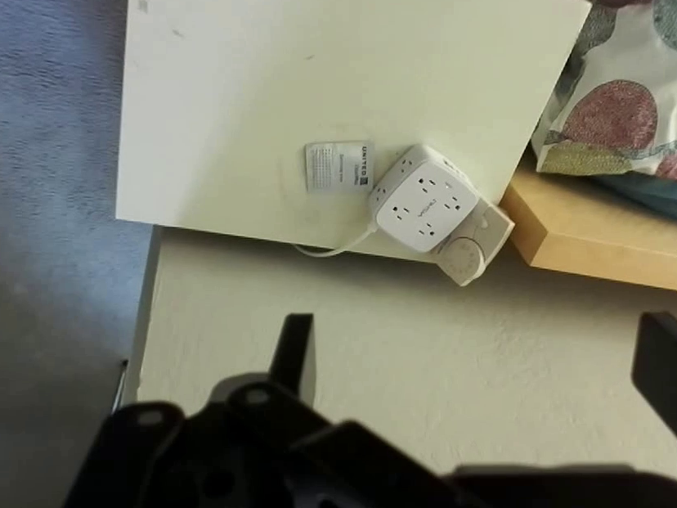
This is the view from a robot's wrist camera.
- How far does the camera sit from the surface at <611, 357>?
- About 76.7cm from the camera.
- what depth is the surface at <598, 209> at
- That's 74.2cm.
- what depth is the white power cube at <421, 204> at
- The white power cube at <421, 204> sits about 71.1cm away.
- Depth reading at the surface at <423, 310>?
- 75.2cm or so.
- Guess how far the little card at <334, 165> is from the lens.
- 69.9cm.
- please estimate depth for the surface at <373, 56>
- I'd say 62.8cm.
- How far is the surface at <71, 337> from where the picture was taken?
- Somewhere near 170.3cm.
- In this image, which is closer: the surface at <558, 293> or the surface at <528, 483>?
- The surface at <528, 483>, by the look of it.
